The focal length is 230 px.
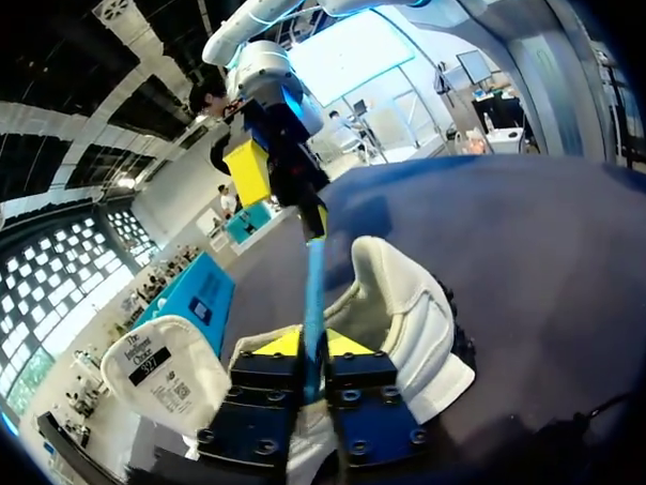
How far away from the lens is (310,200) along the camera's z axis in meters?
0.231

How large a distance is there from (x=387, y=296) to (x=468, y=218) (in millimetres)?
228

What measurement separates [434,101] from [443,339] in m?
3.652

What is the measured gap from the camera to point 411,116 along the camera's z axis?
271.4cm

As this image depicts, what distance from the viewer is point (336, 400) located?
0.063 m

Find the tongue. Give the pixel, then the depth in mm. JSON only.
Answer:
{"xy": [179, 368], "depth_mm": 109}

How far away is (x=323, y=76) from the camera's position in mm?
1539

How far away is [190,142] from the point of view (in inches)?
226.24

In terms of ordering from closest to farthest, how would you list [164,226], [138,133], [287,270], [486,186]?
[486,186]
[287,270]
[138,133]
[164,226]

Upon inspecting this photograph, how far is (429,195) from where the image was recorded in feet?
1.204

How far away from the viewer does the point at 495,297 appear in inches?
6.04

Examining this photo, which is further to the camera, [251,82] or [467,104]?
[467,104]

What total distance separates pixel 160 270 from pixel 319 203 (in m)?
7.449

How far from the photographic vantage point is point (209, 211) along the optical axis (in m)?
5.770

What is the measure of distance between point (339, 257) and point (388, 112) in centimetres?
371.2

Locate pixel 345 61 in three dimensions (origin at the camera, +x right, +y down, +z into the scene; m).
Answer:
(0.211, -1.527, 1.457)

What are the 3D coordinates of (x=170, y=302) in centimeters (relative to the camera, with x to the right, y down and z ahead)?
(-27.3, 10.8, 33.0)

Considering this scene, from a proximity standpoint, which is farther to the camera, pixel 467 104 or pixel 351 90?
pixel 467 104
